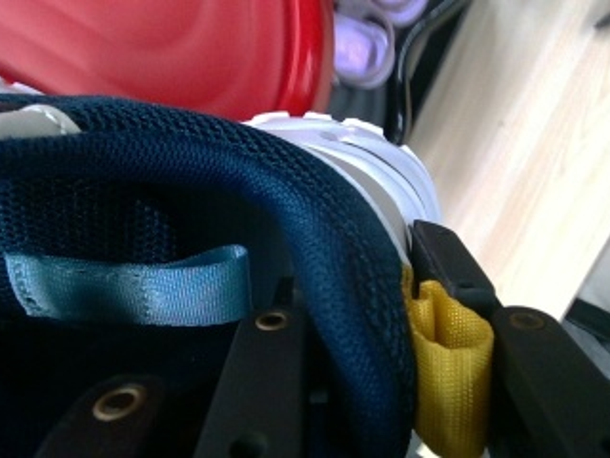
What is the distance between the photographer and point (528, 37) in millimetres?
415

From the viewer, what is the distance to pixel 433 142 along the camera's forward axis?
0.46 metres

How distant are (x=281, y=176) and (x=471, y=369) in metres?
0.05

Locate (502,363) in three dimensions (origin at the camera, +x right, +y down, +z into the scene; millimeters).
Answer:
(32, 22, 65)

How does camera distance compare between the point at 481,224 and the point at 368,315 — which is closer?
the point at 368,315

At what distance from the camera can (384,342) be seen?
0.232 ft

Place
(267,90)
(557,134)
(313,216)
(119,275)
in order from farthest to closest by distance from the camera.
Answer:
(557,134)
(267,90)
(119,275)
(313,216)

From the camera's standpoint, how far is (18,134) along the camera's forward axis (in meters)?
0.08

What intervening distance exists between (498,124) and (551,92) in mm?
60

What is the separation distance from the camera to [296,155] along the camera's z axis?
85 mm

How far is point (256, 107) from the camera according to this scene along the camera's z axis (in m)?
0.19

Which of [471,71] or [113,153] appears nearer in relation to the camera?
[113,153]

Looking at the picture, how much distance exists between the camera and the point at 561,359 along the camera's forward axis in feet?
0.19

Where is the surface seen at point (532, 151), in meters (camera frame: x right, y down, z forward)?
(0.245, -0.083, 0.425)

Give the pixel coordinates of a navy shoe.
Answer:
[170, 220]

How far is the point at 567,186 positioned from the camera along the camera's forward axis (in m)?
0.41

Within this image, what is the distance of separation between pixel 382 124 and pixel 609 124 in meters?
0.24

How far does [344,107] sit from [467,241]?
0.21 metres
